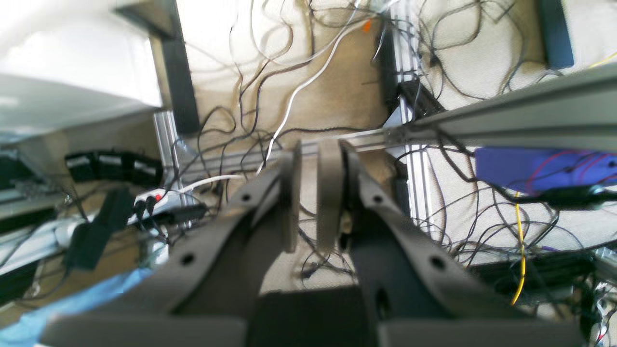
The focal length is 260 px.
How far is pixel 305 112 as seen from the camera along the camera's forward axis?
0.792 metres

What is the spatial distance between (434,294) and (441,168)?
907mm

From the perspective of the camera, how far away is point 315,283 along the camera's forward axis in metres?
0.967

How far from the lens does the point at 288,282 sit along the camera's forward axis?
38.95 inches

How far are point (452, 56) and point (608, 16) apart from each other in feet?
1.361

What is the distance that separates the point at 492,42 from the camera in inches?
29.13

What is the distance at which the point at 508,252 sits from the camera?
2.821 feet

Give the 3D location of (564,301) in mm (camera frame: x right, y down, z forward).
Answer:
(789, 395, 807)

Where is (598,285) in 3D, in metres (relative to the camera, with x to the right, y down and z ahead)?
(0.876, 0.336, 0.784)

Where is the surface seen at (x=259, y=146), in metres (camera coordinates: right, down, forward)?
(-0.170, -0.093, 0.823)

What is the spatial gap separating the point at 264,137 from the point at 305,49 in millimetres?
287

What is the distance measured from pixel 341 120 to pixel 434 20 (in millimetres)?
398

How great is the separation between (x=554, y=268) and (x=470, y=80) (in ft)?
2.135

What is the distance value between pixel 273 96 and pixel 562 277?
1.062 m

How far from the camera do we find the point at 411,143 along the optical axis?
0.731 meters

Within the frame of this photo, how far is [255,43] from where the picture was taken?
79.3cm

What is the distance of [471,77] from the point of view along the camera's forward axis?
75.8 centimetres

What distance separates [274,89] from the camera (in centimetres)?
79.9
